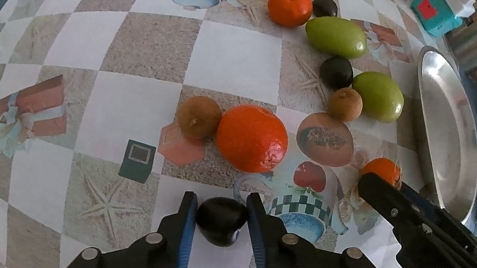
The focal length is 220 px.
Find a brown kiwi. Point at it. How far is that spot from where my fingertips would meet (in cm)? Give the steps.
Where the fingertips would meet: at (218, 197), depth ≈ 13.1 cm
Brown kiwi: at (199, 117), depth ≈ 11.9 cm
Ahead = object depth − fingertip depth = 11.9 − 13.1 = -1.2 cm
Right of the fingertips ≈ -1.1 cm
Down from the fingertips ≈ -4.8 cm
Distance = √(ahead² + right² + down²) = √((-1.2)² + (-1.1)² + (-4.8)²) = 5.1 cm
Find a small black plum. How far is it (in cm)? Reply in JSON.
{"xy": [222, 221], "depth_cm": 10.6}
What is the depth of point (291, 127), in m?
0.14
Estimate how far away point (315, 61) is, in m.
0.16
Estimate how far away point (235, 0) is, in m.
0.16
